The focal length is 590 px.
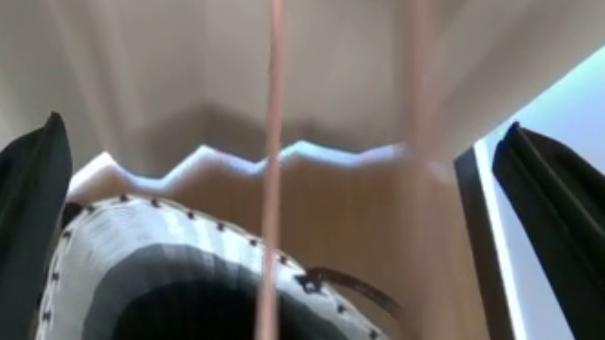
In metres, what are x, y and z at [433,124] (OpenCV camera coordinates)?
(0.244, -0.085, 1.147)

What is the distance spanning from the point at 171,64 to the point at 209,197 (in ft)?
1.229

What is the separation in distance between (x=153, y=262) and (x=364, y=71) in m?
0.427

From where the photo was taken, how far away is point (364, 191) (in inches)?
46.05

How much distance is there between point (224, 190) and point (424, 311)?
43.6 cm

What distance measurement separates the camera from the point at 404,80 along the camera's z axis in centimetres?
99.4

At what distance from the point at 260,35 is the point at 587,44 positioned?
410mm

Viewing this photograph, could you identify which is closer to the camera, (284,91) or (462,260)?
(284,91)

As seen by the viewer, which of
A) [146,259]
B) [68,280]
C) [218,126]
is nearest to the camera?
[68,280]

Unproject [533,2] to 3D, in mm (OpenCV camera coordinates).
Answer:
(304, -221, 819)

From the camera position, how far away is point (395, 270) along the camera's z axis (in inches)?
44.96

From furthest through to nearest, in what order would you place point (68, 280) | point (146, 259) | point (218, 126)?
point (218, 126)
point (146, 259)
point (68, 280)

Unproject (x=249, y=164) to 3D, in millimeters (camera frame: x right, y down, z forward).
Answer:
(-98, -10, 1119)

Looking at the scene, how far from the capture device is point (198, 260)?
81.7 cm

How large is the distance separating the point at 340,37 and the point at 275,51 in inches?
3.53

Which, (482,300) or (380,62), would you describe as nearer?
(380,62)

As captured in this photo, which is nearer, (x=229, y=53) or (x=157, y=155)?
(x=229, y=53)

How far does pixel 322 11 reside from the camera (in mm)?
749

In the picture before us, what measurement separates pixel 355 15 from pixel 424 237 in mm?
541

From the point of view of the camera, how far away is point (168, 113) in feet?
2.972

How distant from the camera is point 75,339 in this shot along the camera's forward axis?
2.054ft

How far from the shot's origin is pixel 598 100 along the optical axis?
0.804 meters

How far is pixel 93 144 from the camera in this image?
3.169 feet
